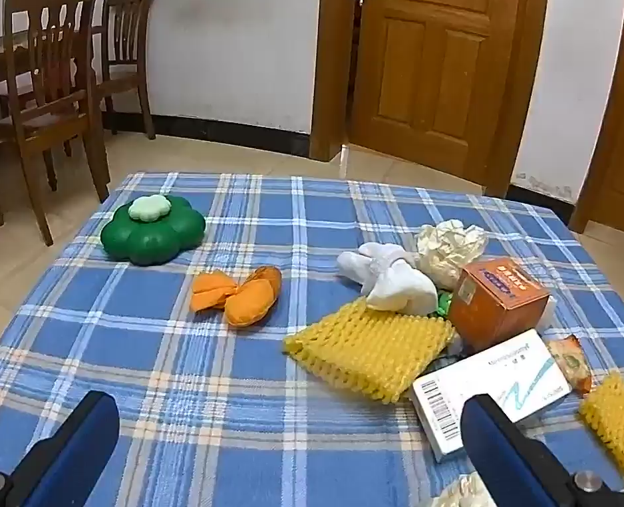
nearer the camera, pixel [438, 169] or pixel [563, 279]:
Pixel [563, 279].
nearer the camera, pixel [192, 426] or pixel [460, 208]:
Pixel [192, 426].
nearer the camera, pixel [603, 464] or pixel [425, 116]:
Pixel [603, 464].
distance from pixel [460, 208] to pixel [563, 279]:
6.0 inches.
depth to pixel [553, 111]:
58.2 inches.
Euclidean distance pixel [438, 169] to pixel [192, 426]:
81.6 inches.
